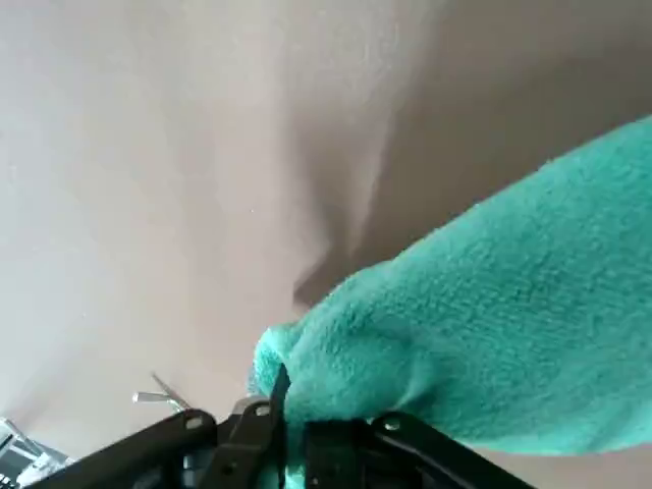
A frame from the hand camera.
1. Please tell me the depth of the green cloth at (488, 336) as seen from the camera.
11.1cm
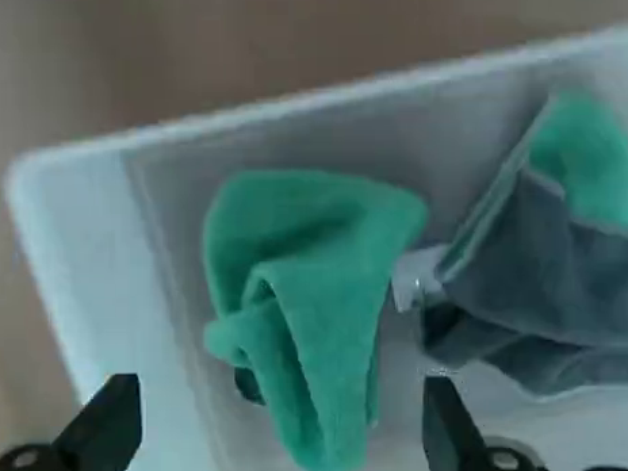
2. Please tell me the depth of the spot at pixel (600, 402) as seen from the camera.
32.1cm
